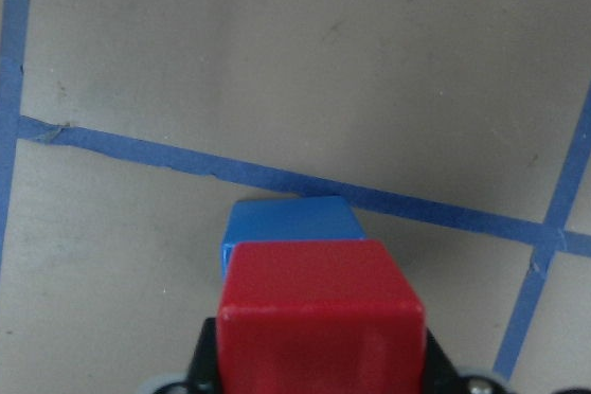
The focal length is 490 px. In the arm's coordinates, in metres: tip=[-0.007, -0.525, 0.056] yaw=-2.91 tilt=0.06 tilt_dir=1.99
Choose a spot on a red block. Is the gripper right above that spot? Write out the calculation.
Red block: pixel (321, 332)
Where the gripper would land: (301, 278)
Error right in the picture ~ 0.000 m
Error up in the picture ~ 0.025 m (measured parallel to the ground, though from here the point appears below the landing spot)
Picture right, in the arm's axes = (cos(yaw), sin(yaw)) = (cos(-2.91), sin(-2.91)) = (-0.973, -0.230)
Picture up, in the arm's axes = (-sin(yaw), cos(yaw)) = (0.230, -0.973)
Move = error right * picture right + error up * picture up = 0.000 * (-0.973, -0.230) + 0.025 * (0.230, -0.973) = (0.006, -0.024) m
Target = tip + move = (-0.007, -0.525) + (0.006, -0.024) = (-0.001, -0.549) m
Distance to move = sqrt(0.006**2 + (-0.024)**2) = 0.025 m
Lined up (within 0.02 m)? 0.025 >= 0.02, so no
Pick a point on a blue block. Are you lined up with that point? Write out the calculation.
Blue block: pixel (307, 218)
Where the gripper would land: (301, 278)
Error right in the picture ~ 0.001 m
Error up in the picture ~ 0.035 m
Picture right, in the arm's axes = (cos(yaw), sin(yaw)) = (cos(-2.91), sin(-2.91)) = (-0.973, -0.230)
Picture up, in the arm's axes = (-sin(yaw), cos(yaw)) = (0.230, -0.973)
Move = error right * picture right + error up * picture up = 0.001 * (-0.973, -0.230) + 0.035 * (0.230, -0.973) = (0.007, -0.034) m
Target = tip + move = (-0.007, -0.525) + (0.007, -0.034) = (0.000, -0.559) m
Distance to move = sqrt(0.007**2 + (-0.034)**2) = 0.035 m
Lined up (within 0.02 m)? 0.035 >= 0.02, so no
